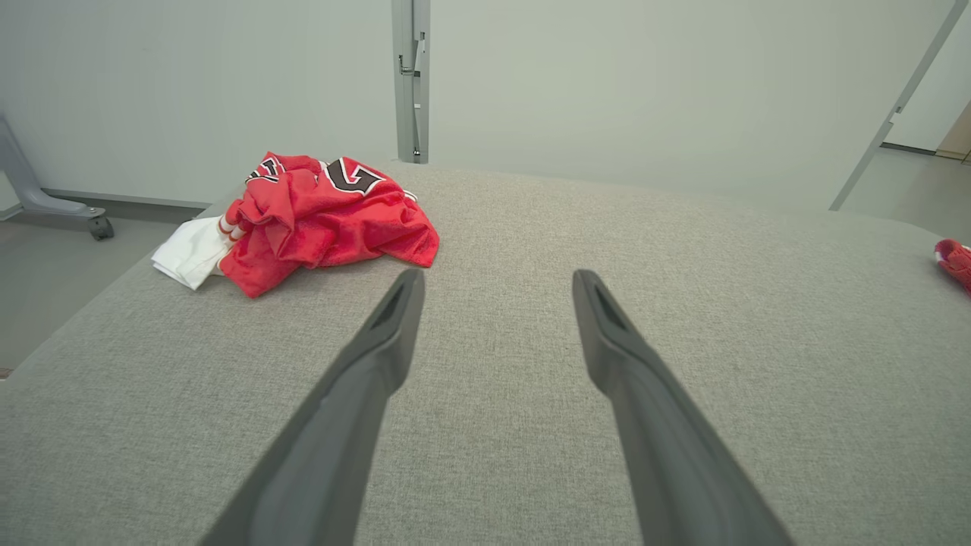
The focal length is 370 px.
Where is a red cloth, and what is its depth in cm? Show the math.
Location: (318, 217)
Opposite edges: (233, 229), (414, 197)
Apparent span = sqrt((414 - 233)^2 + (229 - 197)^2) = 184 px
Actual span ≈ 14.7 cm
Distance = focal length * actual span / apparent span = 370 * 14.7 / 184 = 29.6 cm
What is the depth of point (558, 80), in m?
0.688
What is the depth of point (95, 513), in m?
0.174
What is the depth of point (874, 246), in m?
0.420
